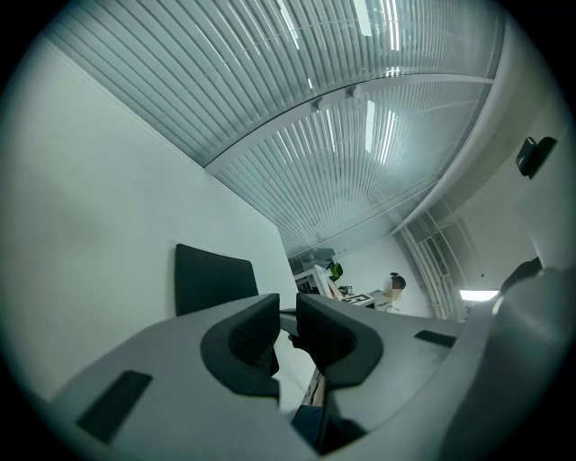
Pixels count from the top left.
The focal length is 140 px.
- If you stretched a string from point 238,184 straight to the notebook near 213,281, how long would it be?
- 32.4 centimetres
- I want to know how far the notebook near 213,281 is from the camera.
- 20.5 centimetres
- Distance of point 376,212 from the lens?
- 121.2 centimetres
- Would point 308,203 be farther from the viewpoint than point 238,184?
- yes
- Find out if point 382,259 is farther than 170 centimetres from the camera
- yes
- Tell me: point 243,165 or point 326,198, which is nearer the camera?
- point 243,165
